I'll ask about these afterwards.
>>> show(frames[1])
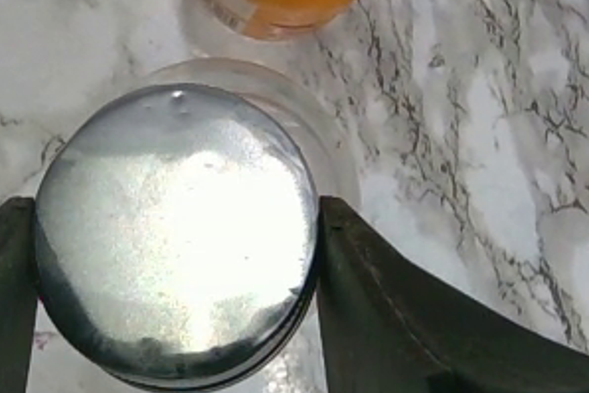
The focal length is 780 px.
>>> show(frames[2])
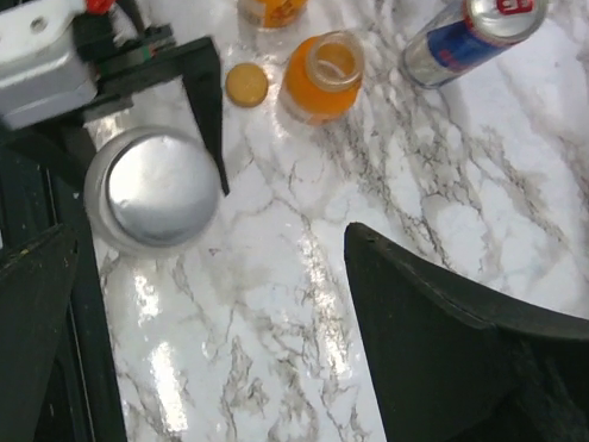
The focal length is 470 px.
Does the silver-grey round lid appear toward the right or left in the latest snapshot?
left
